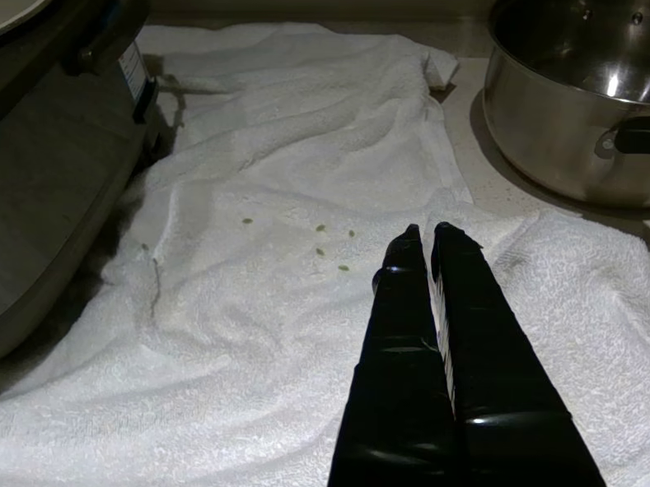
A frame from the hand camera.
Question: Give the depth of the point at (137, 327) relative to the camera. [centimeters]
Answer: 38.1 centimeters

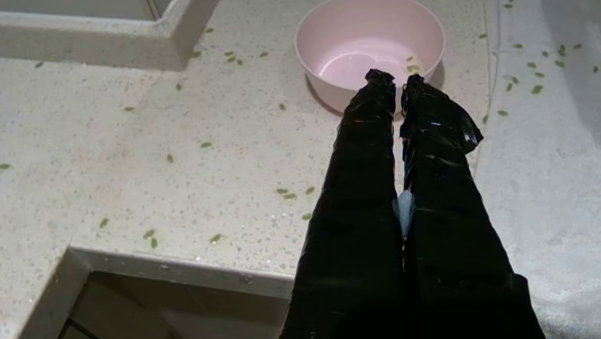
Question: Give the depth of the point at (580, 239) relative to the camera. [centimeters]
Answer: 28.0 centimeters

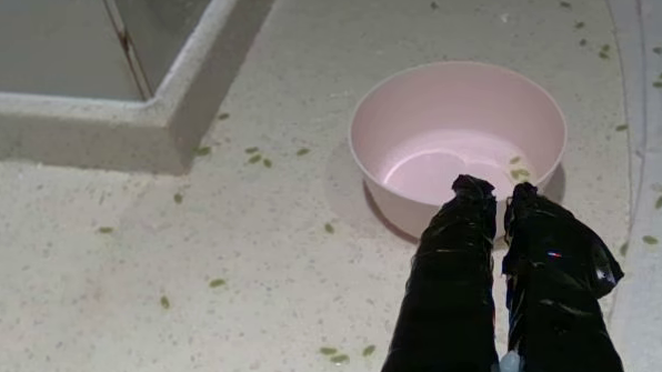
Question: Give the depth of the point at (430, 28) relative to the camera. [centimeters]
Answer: 46.8 centimeters

